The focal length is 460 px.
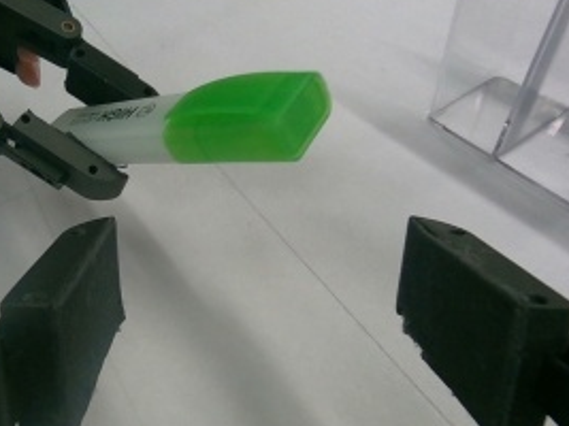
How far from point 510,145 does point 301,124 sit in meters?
0.17

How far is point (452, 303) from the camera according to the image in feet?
0.29

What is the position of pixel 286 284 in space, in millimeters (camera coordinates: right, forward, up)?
(0, 201, -31)

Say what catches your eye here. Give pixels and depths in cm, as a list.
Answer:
- pen (214, 120): 11.5 cm
- box (567, 96): 23.9 cm

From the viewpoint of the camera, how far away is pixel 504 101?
0.816ft

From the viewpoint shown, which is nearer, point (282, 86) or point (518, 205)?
point (282, 86)

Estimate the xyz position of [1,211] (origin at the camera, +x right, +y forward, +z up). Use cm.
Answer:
(-15.4, 23.2, 0.1)

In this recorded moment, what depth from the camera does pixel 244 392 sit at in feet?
0.56

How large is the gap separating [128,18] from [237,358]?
298mm

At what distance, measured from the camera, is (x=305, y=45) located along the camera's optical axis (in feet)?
1.05

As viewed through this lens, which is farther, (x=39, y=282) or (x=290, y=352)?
(x=290, y=352)

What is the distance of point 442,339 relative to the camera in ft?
0.30

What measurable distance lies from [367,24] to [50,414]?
32.4 centimetres

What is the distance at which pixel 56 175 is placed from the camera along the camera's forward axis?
0.14 meters

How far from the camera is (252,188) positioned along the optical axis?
23.8 cm

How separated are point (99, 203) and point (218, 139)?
14.5cm

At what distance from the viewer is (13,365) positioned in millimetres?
62
